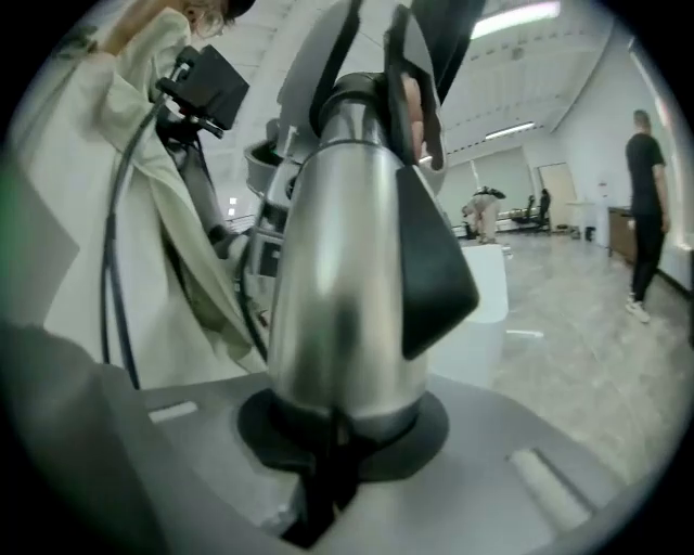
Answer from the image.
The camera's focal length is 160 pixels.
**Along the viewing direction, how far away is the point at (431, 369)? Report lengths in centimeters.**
77.9 cm

